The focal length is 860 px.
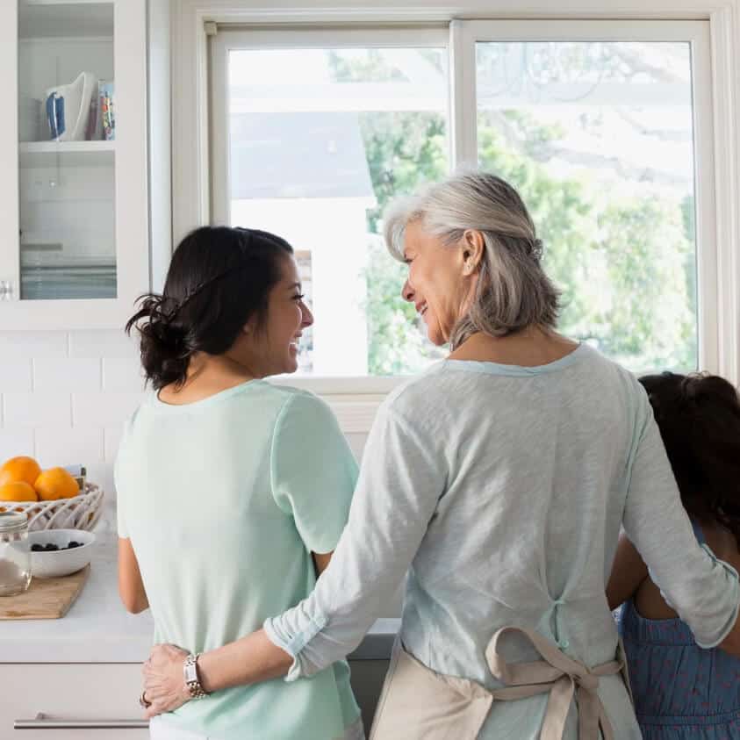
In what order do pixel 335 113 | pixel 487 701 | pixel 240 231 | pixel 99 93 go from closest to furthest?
pixel 487 701 → pixel 240 231 → pixel 99 93 → pixel 335 113

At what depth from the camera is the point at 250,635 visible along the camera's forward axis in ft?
3.35

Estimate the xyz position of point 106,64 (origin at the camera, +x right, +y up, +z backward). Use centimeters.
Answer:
(-57, 66, -185)

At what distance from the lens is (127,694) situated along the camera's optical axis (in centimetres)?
137

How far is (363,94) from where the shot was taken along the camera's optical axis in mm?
2240

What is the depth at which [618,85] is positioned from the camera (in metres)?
2.22

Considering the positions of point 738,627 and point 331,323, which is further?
point 331,323

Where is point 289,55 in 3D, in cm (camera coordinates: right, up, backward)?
(-21, 82, -223)

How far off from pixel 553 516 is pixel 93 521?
1181 mm

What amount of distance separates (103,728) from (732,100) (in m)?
2.00

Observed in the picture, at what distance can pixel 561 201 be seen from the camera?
7.37 ft

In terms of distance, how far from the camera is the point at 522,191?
7.34 feet

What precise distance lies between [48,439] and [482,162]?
1309 millimetres

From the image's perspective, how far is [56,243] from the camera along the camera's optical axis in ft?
6.18

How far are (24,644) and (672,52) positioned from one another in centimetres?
202

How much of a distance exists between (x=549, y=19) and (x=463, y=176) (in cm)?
134

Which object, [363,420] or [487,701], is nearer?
[487,701]

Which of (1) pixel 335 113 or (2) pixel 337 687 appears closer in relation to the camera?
(2) pixel 337 687

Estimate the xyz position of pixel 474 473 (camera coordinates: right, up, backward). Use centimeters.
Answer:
(11, -11, -92)

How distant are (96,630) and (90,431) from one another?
86cm

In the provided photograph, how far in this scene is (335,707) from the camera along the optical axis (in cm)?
109

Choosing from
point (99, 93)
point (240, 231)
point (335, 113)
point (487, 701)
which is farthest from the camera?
point (335, 113)

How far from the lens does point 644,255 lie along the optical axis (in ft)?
7.41
